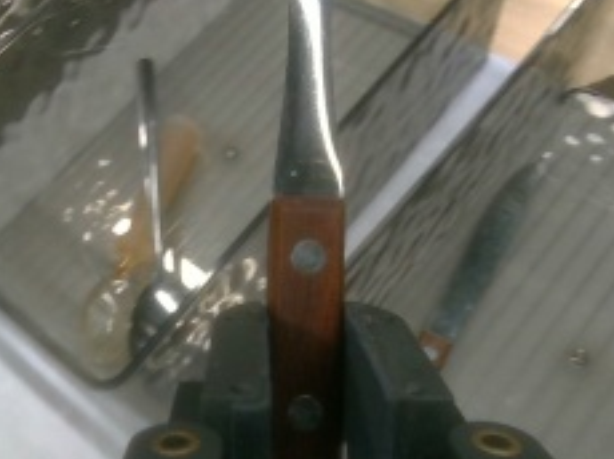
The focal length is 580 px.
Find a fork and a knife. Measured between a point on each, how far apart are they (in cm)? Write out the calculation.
Fork: pixel (305, 324), depth ≈ 8.8 cm
Knife: pixel (476, 270), depth ≈ 25.6 cm
Gap in the image plane ≈ 9.4 cm
Depth gap = 25.6 - 8.8 = 16.8 cm
Straight-line distance = √(gap in the image plane² + depth gap²) = √(9.4² + 16.8²) = 19.3 cm
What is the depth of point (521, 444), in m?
0.07
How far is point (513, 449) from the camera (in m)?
0.07
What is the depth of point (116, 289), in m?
0.26
